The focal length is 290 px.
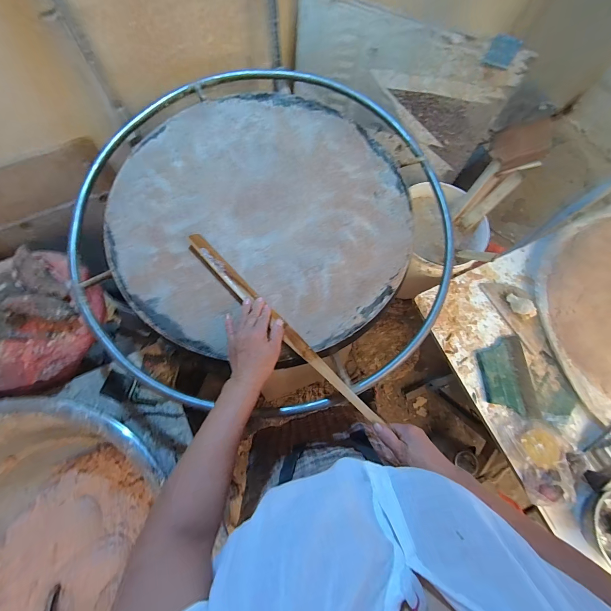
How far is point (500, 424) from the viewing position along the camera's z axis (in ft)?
2.25

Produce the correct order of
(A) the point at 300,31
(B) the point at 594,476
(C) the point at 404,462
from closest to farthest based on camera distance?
(C) the point at 404,462
(B) the point at 594,476
(A) the point at 300,31

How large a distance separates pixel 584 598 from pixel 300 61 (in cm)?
115.7

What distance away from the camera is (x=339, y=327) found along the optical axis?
0.56 m

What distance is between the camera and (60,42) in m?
0.64

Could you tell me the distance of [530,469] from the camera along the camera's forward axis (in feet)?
2.06

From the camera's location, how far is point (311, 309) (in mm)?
565

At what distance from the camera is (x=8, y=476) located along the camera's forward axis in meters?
0.63

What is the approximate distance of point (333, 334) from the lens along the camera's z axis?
0.56 m

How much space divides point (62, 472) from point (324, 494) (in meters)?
0.66

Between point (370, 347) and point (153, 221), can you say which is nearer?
point (153, 221)

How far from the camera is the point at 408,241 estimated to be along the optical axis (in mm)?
623

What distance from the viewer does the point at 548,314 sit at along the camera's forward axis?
763mm

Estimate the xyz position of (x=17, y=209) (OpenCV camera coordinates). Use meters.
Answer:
(-0.884, -0.295, 0.902)

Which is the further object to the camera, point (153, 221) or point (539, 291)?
point (539, 291)

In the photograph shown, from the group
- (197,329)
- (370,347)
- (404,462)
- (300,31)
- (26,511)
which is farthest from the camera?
(370,347)

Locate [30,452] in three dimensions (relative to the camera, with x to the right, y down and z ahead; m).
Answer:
(-0.596, 0.319, 0.638)

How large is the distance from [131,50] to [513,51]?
0.92 meters

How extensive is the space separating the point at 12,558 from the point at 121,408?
1.036 feet

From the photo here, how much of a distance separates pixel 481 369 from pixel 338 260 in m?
0.46

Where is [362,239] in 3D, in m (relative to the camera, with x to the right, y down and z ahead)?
(0.119, -0.138, 0.617)

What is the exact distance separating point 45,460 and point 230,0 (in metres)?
1.14

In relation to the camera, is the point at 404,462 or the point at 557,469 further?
the point at 557,469
